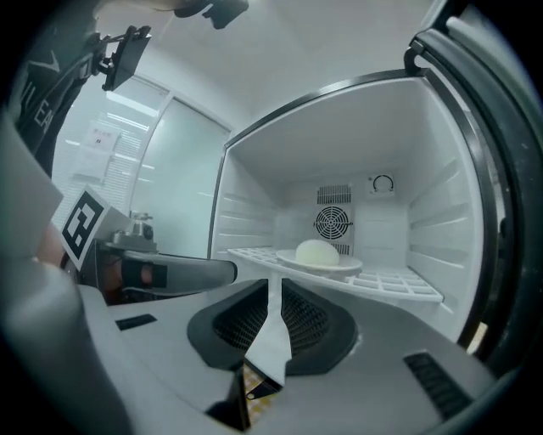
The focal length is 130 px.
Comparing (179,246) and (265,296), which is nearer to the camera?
(265,296)

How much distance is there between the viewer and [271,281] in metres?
0.386

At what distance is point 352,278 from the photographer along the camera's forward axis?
0.477ft

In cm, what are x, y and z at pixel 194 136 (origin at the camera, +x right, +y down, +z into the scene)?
(-87.7, -92.1, 120.6)

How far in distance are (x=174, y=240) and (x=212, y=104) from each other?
1.747 m

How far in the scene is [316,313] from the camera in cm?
6.2

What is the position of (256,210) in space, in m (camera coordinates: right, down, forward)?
(-0.040, -0.018, 0.343)

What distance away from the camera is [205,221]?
4.549 ft

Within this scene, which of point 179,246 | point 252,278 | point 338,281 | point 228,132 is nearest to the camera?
point 338,281

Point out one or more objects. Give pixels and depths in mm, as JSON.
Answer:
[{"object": "round fan grille", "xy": [332, 223], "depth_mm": 295}, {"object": "pale rounded mound", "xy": [317, 251], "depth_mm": 193}]

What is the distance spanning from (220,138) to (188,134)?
1.389 feet

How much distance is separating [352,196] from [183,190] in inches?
56.66

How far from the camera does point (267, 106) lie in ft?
5.109

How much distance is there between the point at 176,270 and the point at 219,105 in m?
2.118

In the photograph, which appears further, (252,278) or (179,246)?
(179,246)

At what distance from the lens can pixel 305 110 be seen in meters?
0.152

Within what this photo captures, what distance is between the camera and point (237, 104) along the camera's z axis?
62.53 inches

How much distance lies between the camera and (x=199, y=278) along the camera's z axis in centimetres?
9.4
